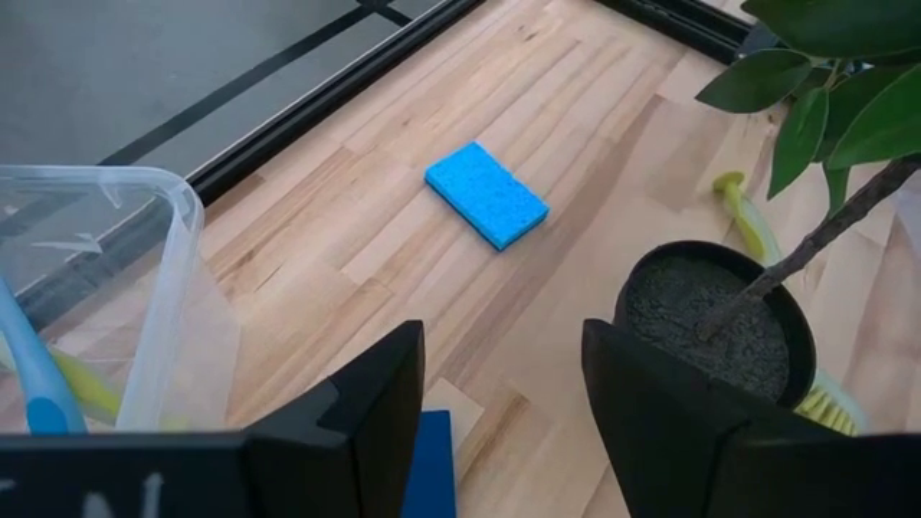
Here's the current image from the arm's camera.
- How far is it from the fingertips to the blue sponge @ [471, 180] in inches?
= 13.1
- What's the distance from the claw tips to the blue brush @ [52, 410] in inches?
= 10.4
